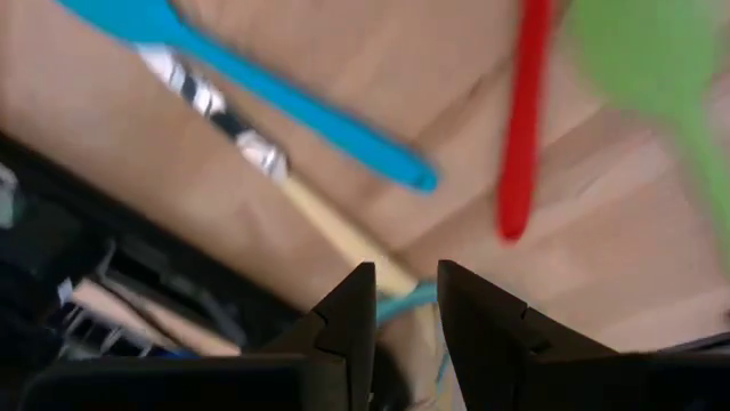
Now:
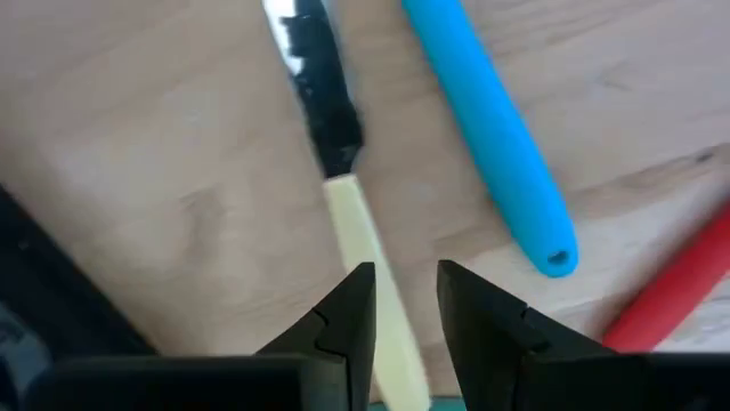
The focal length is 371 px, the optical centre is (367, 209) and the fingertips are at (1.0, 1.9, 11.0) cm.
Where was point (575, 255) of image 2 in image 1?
[432, 176]
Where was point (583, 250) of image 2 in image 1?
[442, 169]
